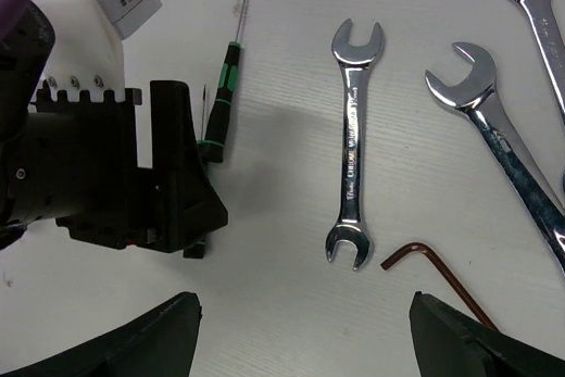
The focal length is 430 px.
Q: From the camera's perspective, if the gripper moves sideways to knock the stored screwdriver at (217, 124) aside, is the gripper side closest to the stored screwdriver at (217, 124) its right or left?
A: Left.
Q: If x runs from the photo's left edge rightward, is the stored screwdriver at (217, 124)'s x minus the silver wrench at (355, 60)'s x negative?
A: Yes.
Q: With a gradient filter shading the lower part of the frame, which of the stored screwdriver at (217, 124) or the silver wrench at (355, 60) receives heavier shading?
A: The stored screwdriver.
